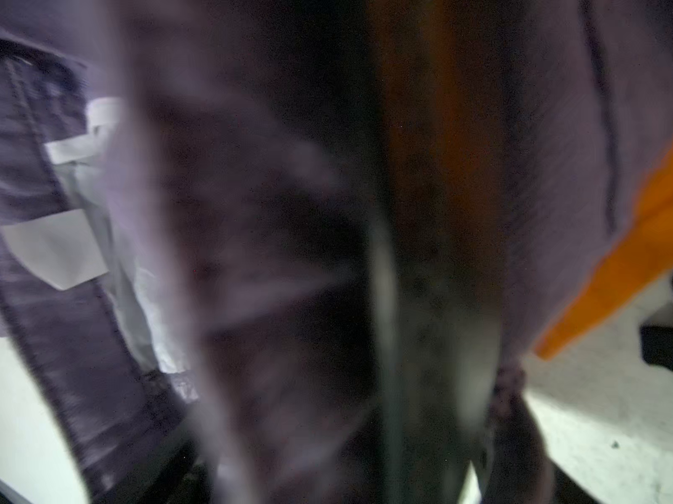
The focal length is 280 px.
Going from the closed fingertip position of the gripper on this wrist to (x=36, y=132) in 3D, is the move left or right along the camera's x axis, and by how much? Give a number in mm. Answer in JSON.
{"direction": "left", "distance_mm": 160}

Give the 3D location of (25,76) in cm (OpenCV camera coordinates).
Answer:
(-15.3, -8.1, 14.4)

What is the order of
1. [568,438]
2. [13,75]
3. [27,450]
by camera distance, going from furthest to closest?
[27,450] > [13,75] > [568,438]

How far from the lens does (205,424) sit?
85mm

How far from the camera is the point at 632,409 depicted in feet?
0.319

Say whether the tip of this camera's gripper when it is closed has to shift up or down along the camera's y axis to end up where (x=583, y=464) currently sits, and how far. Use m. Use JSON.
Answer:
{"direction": "down", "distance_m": 0.027}

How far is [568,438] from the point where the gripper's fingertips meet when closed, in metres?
0.088

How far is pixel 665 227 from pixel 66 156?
0.855 ft

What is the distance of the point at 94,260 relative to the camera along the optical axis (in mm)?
176

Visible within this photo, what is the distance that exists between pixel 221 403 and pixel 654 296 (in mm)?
141

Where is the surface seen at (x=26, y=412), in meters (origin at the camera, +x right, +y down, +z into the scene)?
(-0.239, 0.116, 0.229)

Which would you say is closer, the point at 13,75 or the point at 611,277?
the point at 611,277

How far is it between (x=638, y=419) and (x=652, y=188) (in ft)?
0.249

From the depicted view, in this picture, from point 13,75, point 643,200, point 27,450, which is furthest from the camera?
point 27,450

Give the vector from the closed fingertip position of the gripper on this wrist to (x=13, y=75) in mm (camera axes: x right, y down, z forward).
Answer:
(-161, -130, 47)

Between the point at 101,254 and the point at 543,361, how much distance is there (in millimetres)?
234

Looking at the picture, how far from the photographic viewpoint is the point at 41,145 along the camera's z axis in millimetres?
154

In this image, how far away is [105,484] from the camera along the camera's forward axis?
0.181 metres

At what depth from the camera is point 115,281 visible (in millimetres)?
182

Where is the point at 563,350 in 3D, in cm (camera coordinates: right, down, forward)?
(8.4, 3.4, 10.1)

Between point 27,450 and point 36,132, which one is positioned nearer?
point 36,132

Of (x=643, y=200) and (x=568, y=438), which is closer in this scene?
(x=643, y=200)

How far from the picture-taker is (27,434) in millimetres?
235

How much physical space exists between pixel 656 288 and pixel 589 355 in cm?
2.9

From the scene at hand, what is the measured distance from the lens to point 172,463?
0.232 feet

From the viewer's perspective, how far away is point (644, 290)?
90 millimetres
